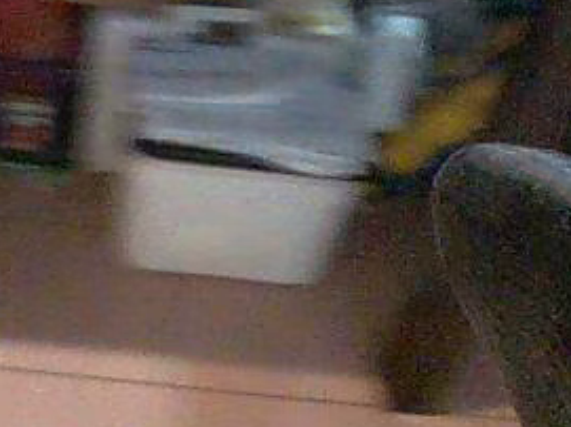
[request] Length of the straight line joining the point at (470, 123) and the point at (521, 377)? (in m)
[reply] 1.177 m or so.
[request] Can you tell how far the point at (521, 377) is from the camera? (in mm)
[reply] The camera is 95 mm from the point at (521, 377).
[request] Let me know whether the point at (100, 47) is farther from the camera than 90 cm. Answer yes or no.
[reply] Yes.
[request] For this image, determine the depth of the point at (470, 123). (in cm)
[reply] I'd estimate 124.0 cm.
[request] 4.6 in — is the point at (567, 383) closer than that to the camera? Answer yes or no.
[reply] Yes.
